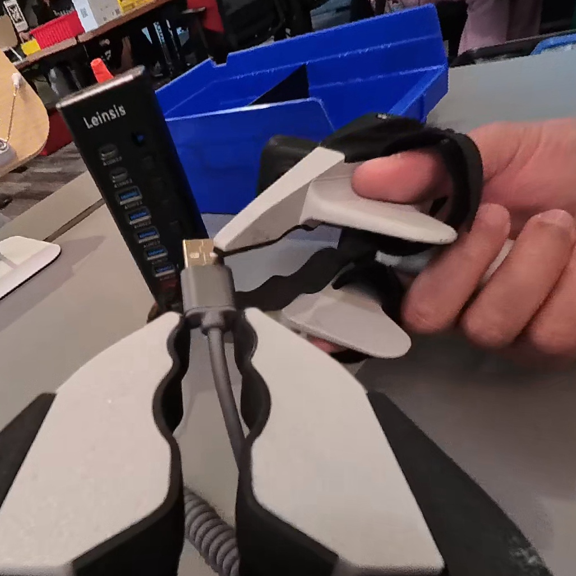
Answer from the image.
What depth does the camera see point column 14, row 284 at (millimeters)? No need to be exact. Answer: 466
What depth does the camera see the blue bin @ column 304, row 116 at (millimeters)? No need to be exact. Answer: 355
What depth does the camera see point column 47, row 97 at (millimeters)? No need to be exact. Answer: 4624
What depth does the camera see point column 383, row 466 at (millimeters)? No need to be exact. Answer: 78
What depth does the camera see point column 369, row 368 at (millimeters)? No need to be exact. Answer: 265
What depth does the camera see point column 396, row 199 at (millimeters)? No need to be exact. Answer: 180
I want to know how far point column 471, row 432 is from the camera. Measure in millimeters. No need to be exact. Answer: 219
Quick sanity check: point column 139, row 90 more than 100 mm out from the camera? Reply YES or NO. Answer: YES
